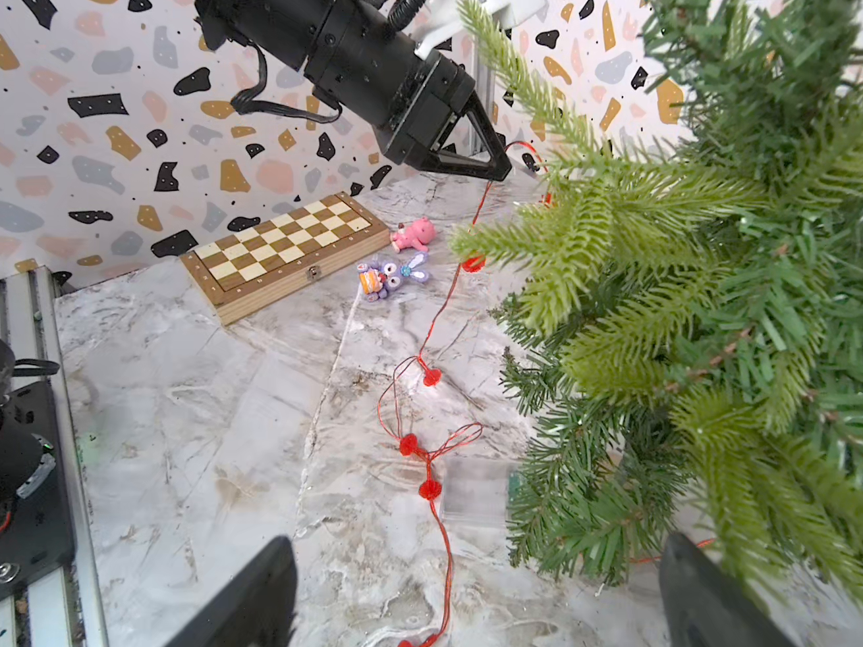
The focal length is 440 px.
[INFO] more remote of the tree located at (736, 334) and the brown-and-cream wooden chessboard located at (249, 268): brown-and-cream wooden chessboard
